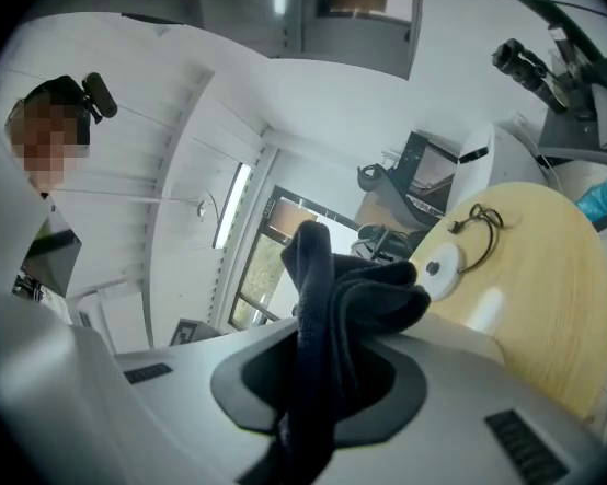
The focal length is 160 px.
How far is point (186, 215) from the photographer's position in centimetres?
197.4

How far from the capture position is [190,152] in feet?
5.150

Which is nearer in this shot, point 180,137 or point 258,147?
point 180,137

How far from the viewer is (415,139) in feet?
2.999

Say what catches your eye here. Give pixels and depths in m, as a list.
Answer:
- dark blue cloth (347, 287): 0.089 m

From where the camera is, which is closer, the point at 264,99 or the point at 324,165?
the point at 264,99

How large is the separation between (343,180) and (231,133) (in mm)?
1764

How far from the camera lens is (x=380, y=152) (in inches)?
58.63

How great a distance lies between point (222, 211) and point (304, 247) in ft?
7.253

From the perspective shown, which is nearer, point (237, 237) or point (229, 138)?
point (229, 138)

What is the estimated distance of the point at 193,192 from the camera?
6.239 ft

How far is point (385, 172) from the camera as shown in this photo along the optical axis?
84.7cm

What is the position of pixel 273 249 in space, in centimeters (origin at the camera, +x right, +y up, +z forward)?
(-59.5, -13.0, 324.0)

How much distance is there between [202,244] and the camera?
8.200ft

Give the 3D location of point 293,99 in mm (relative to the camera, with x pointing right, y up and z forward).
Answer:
(-130, 1336, 1241)

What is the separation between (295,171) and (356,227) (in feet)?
4.676

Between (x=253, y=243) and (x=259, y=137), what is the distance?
200.1 centimetres

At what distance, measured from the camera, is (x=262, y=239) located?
10.772ft
